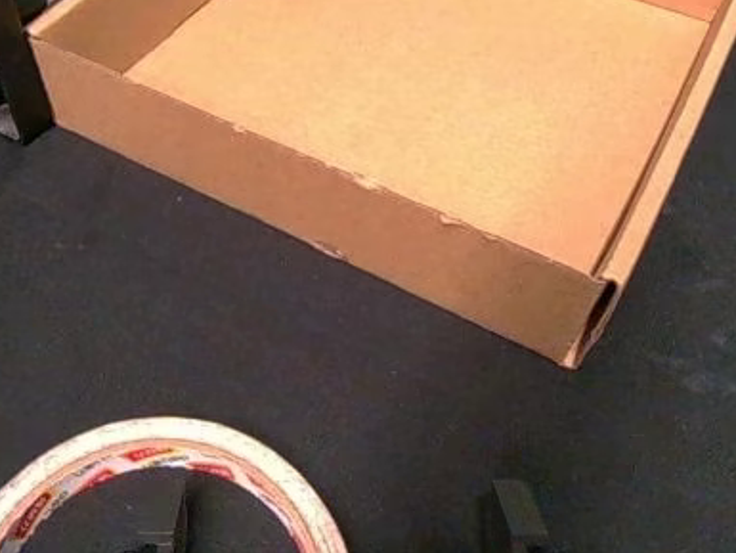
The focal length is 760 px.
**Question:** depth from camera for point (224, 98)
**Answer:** 27.8 cm

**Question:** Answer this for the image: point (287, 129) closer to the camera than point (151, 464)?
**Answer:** nope

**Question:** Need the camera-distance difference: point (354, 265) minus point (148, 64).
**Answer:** -5.5 cm

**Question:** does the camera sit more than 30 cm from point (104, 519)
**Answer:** nope

